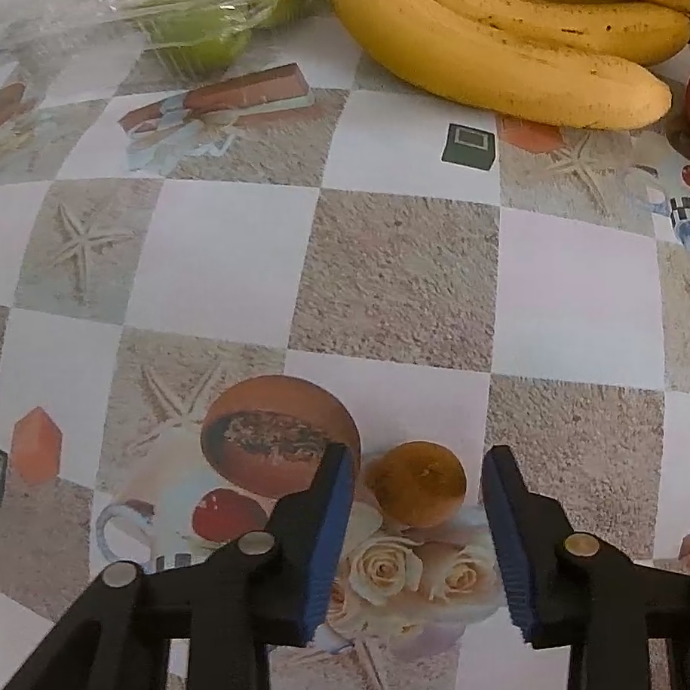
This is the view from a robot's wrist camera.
the brown fruit seen at column 419, row 482 width (real)	0.026 m.
the brown fruit seen at column 419, row 482 depth estimate	0.121 m.
